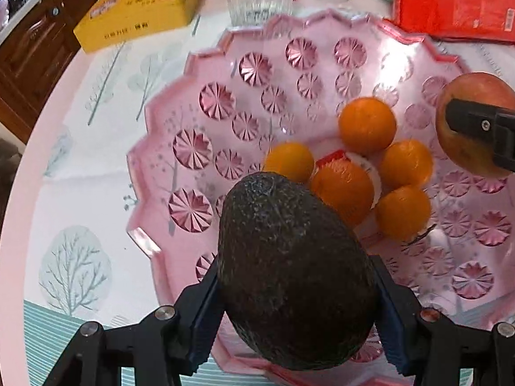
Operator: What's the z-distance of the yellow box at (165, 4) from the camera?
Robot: 25.7 centimetres
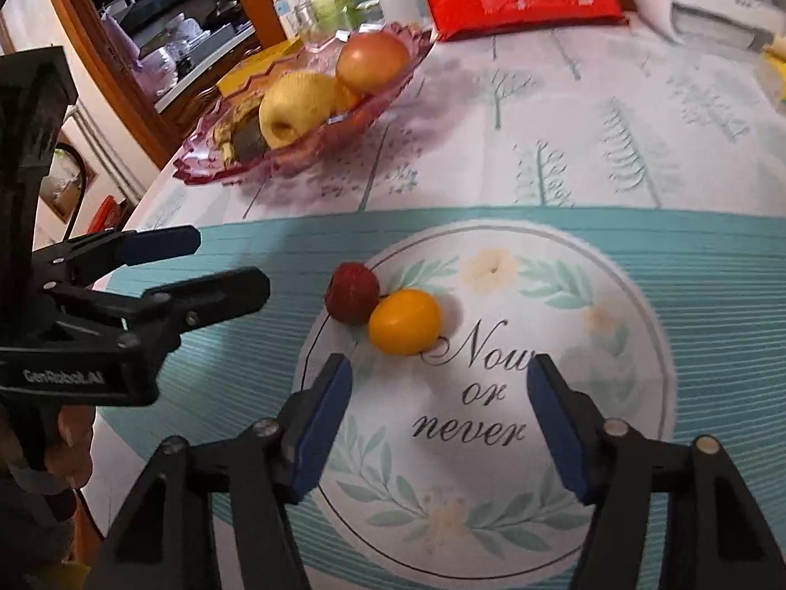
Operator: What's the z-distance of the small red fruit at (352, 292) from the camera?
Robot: 17.1 centimetres
